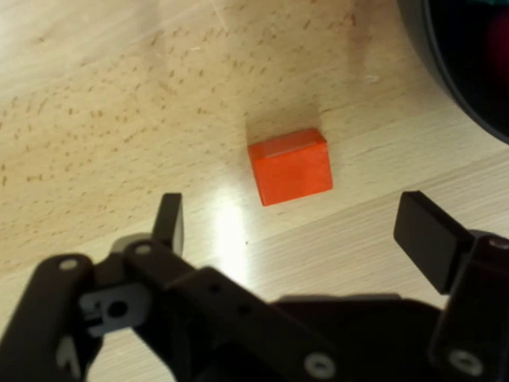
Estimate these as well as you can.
[INFO] the orange block range from camera: 18.6cm
[INFO] grip width for the orange block: 3.6cm
